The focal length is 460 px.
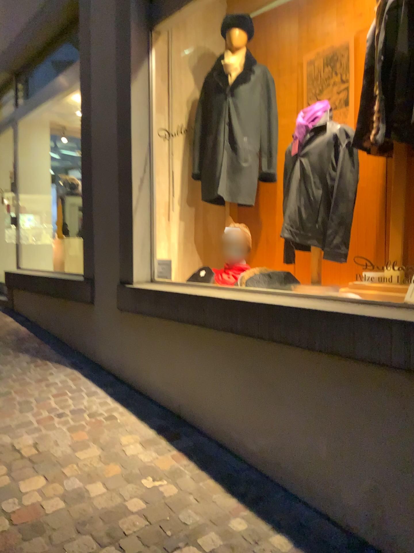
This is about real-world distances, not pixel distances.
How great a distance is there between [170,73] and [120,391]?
224cm

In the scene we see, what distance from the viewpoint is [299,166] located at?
2422 millimetres

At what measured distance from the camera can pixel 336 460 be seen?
1871 mm

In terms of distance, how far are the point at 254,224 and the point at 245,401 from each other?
1497 millimetres

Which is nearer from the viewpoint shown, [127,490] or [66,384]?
[127,490]

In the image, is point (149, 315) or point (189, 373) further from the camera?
point (149, 315)

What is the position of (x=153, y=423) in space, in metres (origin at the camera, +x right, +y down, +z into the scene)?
(-0.31, 0.88, 2.64)

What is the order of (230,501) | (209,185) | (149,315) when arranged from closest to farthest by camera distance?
(230,501), (149,315), (209,185)

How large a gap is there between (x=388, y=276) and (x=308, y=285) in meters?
0.59

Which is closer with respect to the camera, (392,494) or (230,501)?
(392,494)

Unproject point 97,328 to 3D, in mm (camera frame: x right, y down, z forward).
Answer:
(-844, 447, 3525)

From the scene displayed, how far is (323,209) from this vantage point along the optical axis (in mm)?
2404

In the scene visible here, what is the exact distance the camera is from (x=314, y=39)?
3.01 metres

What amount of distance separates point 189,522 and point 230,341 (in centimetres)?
84

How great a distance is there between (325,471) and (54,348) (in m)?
2.67

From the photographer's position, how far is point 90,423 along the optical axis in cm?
263

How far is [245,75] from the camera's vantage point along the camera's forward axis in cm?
307

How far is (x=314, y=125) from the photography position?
255cm

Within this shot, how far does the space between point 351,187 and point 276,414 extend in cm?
121

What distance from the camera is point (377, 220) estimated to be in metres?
2.62

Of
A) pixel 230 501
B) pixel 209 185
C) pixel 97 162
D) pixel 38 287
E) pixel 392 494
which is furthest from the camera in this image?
pixel 38 287

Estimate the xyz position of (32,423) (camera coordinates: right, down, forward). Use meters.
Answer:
(-0.99, 0.87, 2.61)

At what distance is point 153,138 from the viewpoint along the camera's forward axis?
3.13 m
